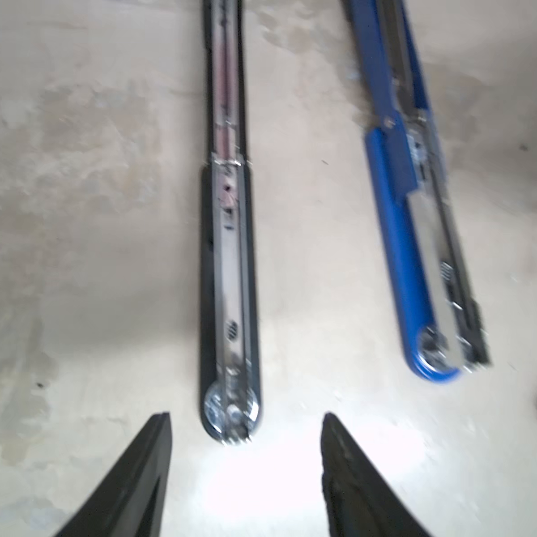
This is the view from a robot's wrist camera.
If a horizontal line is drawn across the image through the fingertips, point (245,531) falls below it.
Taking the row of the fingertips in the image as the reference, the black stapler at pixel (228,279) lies above it.
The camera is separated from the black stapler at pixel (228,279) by 165 mm.
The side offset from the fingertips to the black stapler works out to 6 mm to the left.
